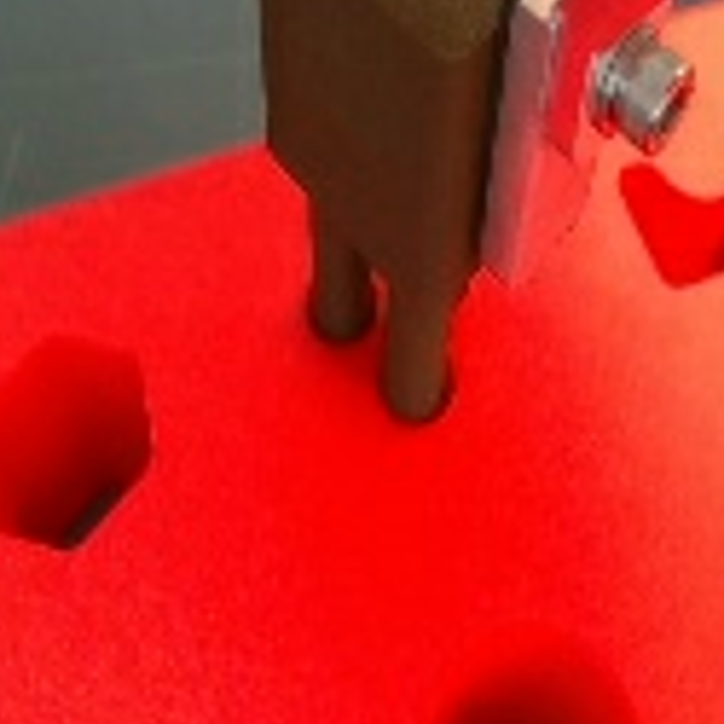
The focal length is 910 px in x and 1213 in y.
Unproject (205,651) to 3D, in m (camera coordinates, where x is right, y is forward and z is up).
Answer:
(-0.027, 0.156, -0.037)

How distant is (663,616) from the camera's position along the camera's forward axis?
157 mm

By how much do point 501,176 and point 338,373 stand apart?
0.06 metres

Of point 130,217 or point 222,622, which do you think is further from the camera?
point 130,217

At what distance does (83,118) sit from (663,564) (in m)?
0.20

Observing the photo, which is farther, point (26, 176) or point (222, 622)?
point (26, 176)

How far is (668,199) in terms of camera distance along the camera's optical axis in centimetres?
20.1

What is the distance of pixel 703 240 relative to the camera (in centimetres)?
20.6

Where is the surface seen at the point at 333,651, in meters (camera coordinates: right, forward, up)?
(-0.005, 0.156, -0.037)

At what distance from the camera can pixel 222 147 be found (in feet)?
0.88

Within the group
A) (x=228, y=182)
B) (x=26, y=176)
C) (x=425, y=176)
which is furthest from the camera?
(x=26, y=176)

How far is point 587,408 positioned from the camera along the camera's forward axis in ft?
0.57

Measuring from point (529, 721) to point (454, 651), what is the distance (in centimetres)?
3.7

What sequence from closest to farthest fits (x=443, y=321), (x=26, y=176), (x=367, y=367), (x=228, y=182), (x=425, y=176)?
(x=425, y=176)
(x=443, y=321)
(x=367, y=367)
(x=228, y=182)
(x=26, y=176)

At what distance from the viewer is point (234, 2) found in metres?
0.30

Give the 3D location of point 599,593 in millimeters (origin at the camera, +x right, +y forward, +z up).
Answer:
(41, 159, -30)

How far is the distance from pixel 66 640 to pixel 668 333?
12.1 centimetres

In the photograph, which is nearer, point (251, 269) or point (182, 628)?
point (182, 628)

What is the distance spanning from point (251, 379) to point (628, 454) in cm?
7.2

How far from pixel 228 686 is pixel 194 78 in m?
0.17

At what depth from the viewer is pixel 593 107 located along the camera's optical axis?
110 millimetres

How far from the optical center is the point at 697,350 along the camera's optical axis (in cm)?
17.9

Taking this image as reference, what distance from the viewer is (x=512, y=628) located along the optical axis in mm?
158
